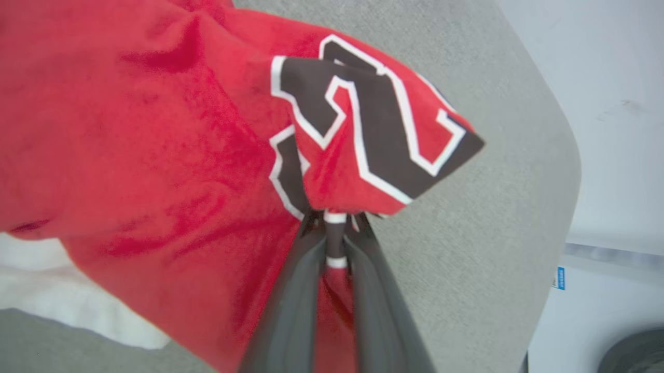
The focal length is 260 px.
In three-dimensional space, how far apart are the point at (538, 25) and the point at (383, 14)? 16.3 inches
Can you tell how far the point at (569, 356) is from the camera? 27.9 inches
Measure how far the point at (591, 320) and the point at (53, 343) are from each other. 43.1 inches
Does the gap between the lens and the point at (538, 25) exceed 41 inches? No
From this vantage point, how far off is the point at (257, 227)? 5.1 inches
Estimate how far the point at (613, 163) lies from the point at (257, 227) in the physical scene. 30.4 inches
